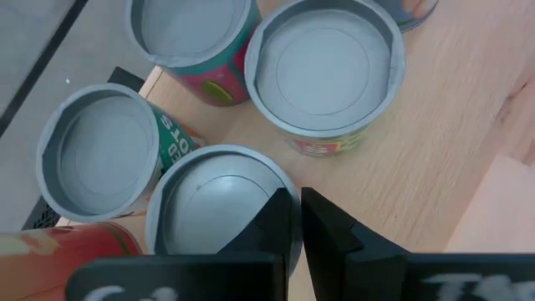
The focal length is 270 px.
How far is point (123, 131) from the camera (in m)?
0.12
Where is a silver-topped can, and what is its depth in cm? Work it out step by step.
Pixel: (112, 142)
Edge pixels: (56, 210), (150, 104)
Apparent size = √((150 - 56)² + (210 - 104)²) = 142 px
Physical size ≈ 6.3 cm
Distance from the camera = focal length · physical size / apparent size = 270 · 6.3 / 142 = 12.0 cm
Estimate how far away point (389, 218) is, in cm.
14.4
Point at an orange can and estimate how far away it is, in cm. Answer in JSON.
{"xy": [43, 253], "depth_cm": 11.7}
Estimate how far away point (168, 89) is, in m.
0.19
